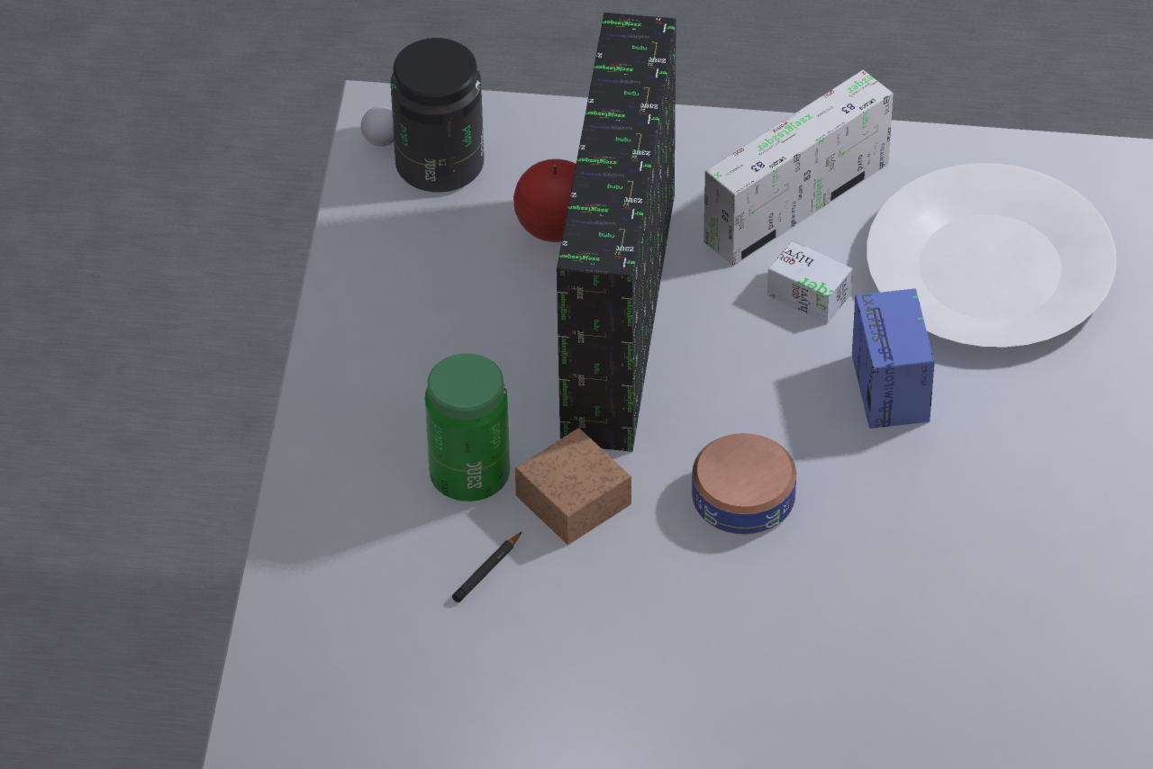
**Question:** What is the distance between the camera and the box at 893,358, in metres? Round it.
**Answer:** 3.5

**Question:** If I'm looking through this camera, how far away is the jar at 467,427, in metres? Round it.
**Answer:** 3.5

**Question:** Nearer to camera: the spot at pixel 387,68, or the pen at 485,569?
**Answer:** pen at 485,569

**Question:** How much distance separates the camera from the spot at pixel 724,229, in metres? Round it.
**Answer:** 3.7

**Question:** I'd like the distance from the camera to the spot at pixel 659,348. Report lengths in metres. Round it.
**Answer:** 3.6

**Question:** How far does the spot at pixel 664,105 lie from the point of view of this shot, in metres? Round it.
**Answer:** 3.5

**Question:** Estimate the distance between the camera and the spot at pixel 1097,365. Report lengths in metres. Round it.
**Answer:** 3.6

